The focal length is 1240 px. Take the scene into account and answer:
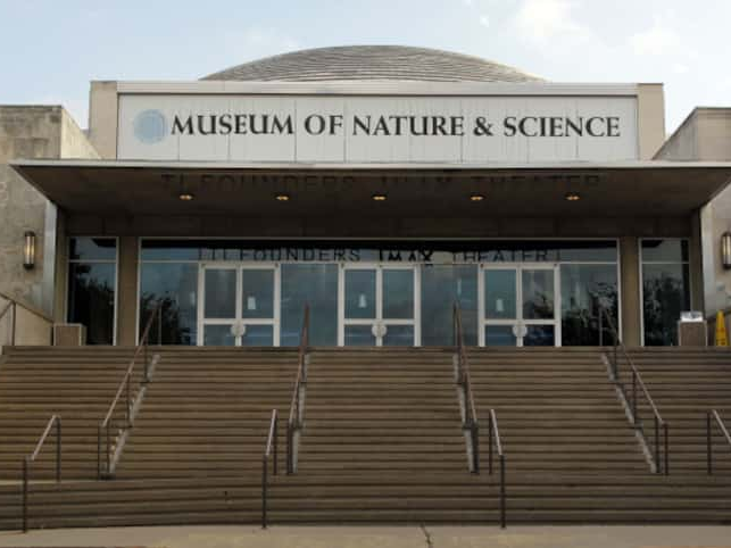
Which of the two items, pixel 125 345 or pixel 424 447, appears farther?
pixel 125 345

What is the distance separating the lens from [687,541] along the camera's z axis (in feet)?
44.4

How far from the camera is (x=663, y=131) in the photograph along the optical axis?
26.0 meters

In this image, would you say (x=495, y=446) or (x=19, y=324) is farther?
(x=19, y=324)

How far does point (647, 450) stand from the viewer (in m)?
18.5

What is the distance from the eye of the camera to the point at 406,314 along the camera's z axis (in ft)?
87.4

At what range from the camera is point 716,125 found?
25.8 m

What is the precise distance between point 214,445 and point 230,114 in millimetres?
8935

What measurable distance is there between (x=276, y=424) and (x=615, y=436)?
5.22m

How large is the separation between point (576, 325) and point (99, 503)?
13727 millimetres

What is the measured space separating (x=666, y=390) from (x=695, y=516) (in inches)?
230

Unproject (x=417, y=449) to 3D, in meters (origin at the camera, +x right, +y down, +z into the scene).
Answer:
(0.78, 2.60, 18.44)

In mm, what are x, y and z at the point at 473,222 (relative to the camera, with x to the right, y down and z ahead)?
(2329, -1116, 26806)

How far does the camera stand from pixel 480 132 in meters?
25.6

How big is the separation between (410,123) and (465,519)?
12.1m

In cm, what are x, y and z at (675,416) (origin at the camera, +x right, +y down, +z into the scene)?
(497, 228, 1984)

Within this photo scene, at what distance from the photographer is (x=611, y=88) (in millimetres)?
25819

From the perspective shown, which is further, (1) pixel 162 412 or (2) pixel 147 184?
(2) pixel 147 184

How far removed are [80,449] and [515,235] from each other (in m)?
11.7

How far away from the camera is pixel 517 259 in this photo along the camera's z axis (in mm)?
26836

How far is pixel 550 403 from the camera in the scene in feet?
67.0
